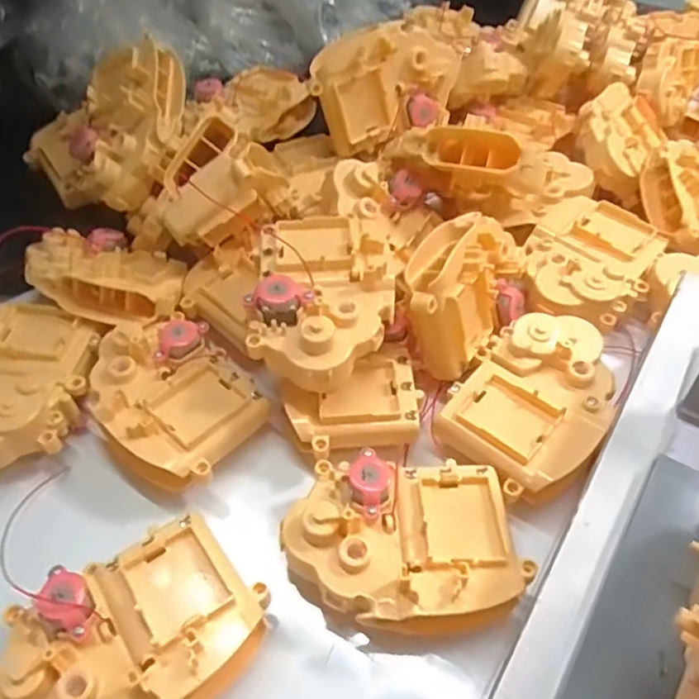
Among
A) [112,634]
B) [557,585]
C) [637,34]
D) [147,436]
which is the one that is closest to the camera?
[557,585]

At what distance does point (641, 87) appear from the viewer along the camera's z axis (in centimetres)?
45.1

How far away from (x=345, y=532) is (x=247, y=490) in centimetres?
6.7

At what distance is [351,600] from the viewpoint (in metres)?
0.25

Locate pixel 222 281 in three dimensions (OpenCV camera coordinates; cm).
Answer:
(-7.4, -4.0, 35.9)

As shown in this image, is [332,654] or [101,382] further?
[101,382]

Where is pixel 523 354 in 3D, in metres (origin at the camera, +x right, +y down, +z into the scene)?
(0.089, 0.003, 0.312)

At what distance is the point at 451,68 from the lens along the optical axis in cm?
41.1

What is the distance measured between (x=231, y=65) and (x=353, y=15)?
11.6 centimetres

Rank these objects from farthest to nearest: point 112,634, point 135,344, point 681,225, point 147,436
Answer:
point 681,225 → point 135,344 → point 147,436 → point 112,634

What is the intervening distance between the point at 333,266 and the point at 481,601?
6.56 inches

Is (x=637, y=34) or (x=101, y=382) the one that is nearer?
(x=101, y=382)

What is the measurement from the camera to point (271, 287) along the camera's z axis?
0.29 m

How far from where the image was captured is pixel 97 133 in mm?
370

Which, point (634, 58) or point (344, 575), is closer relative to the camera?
point (344, 575)

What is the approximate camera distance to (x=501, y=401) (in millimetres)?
301

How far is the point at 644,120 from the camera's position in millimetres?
432

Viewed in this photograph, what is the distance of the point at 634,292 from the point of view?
34.9 centimetres

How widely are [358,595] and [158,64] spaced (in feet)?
1.03

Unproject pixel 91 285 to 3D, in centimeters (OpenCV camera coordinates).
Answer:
(-14.6, -3.6, 34.6)

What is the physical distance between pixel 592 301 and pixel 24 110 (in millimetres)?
449

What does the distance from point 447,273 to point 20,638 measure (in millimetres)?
237

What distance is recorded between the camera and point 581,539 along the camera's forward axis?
217 mm
